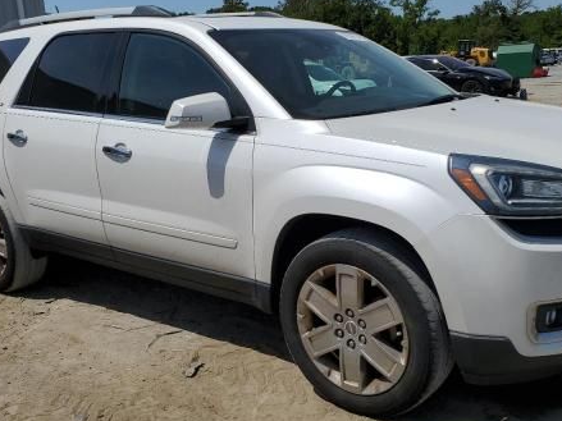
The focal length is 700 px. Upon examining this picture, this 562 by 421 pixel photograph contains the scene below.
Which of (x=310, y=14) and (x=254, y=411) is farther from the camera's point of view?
(x=310, y=14)

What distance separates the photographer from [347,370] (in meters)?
3.04

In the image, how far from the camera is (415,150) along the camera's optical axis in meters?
2.74

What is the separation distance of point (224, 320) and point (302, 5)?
5751 centimetres

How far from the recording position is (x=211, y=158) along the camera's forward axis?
3356 millimetres

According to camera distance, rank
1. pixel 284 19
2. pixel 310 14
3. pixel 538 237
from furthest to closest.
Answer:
pixel 310 14 > pixel 284 19 > pixel 538 237

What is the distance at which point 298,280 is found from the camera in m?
3.09

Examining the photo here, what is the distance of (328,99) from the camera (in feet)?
11.3

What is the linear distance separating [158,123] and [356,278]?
4.64ft

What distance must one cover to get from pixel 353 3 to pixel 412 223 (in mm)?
50007

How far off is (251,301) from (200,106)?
0.97 m

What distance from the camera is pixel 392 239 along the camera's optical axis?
9.33 ft

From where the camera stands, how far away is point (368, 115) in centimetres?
331

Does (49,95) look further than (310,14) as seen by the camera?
No

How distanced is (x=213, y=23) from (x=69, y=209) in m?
1.37

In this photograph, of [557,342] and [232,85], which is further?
[232,85]

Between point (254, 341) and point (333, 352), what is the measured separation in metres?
0.93

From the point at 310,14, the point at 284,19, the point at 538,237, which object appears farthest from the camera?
the point at 310,14

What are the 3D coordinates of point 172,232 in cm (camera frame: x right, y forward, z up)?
(-55, 359, -11)

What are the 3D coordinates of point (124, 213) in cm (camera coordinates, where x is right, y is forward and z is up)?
(-84, 381, -1)

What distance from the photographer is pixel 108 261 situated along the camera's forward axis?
161 inches

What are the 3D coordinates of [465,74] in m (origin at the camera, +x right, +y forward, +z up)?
(5.39, 20.16, 3.97)

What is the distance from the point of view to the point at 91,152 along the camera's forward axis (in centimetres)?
391
